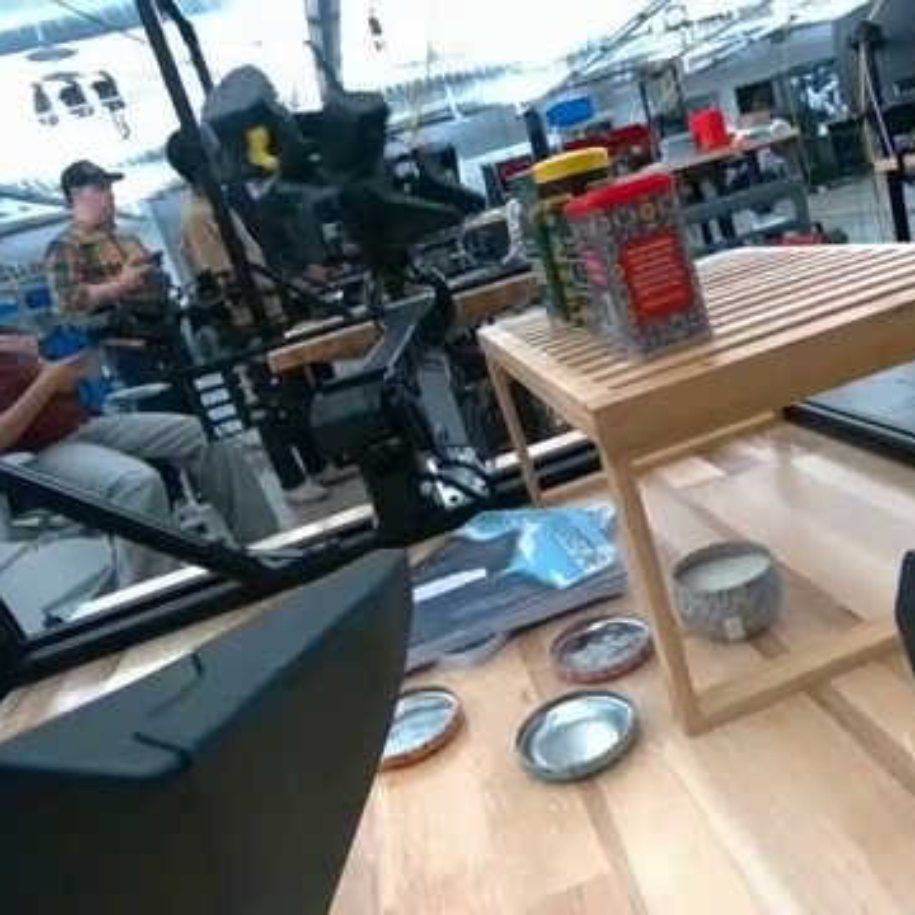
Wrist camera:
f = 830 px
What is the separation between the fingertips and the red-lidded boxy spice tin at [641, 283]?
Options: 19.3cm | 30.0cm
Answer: 30.0cm
